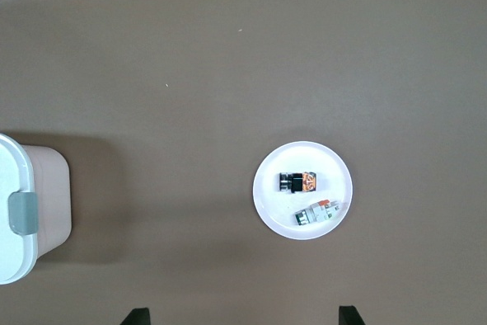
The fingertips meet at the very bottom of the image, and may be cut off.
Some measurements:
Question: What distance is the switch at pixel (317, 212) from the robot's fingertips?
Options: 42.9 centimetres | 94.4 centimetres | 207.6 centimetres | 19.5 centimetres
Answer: 42.9 centimetres

